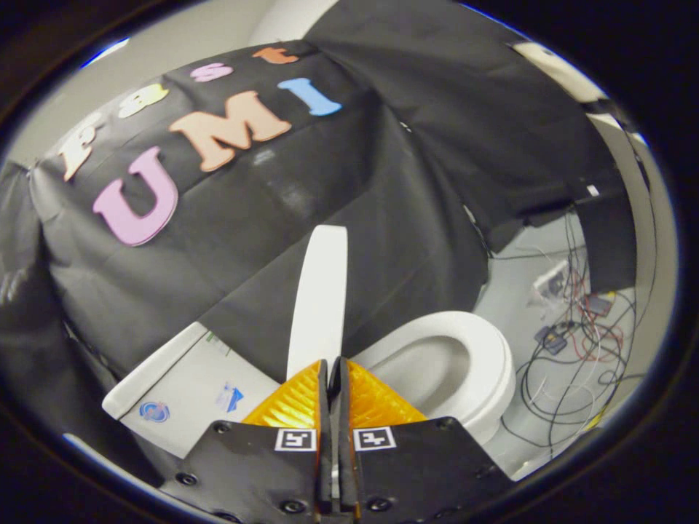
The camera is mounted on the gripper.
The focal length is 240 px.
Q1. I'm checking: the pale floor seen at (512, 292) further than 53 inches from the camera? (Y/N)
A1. N

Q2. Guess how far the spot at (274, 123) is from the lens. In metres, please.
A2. 0.665 metres

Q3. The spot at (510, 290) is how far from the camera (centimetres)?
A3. 80.7 centimetres

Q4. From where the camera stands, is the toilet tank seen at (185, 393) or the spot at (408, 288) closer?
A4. The toilet tank seen at (185, 393)

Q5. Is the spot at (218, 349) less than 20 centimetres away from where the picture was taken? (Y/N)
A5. N

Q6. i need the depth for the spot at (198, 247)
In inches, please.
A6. 23.9 inches

